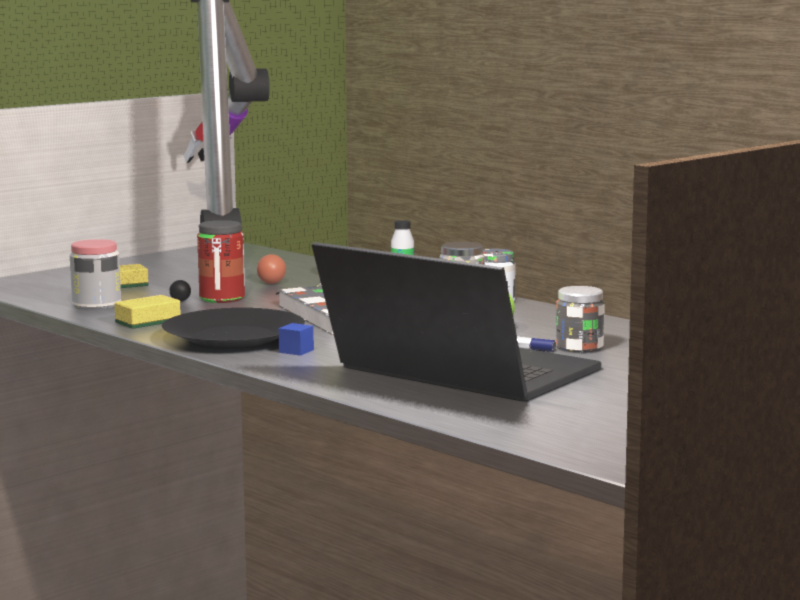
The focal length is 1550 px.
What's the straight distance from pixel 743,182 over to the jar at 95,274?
4.3 ft.
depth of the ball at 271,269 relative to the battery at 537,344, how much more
1.6 ft.
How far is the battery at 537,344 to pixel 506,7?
12.3 ft.
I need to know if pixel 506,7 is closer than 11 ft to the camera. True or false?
False.
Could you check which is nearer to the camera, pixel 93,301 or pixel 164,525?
Pixel 93,301.
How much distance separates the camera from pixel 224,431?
11.6 ft.
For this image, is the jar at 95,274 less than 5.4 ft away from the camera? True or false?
False.
